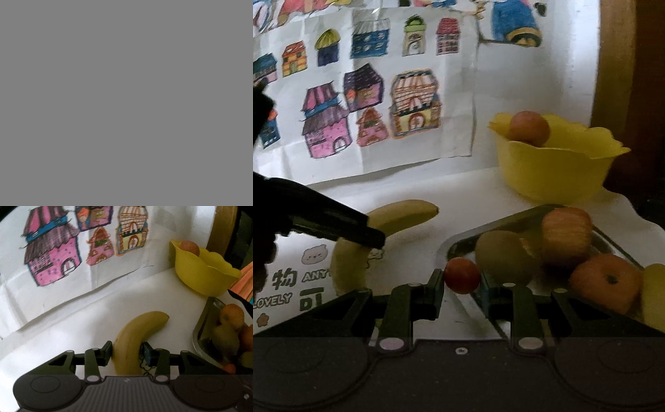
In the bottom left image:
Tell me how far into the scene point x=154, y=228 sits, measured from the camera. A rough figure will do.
approx. 20 centimeters
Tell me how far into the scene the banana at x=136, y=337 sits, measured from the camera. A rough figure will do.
approx. 14 centimeters
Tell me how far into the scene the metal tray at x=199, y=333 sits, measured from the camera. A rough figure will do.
approx. 19 centimeters
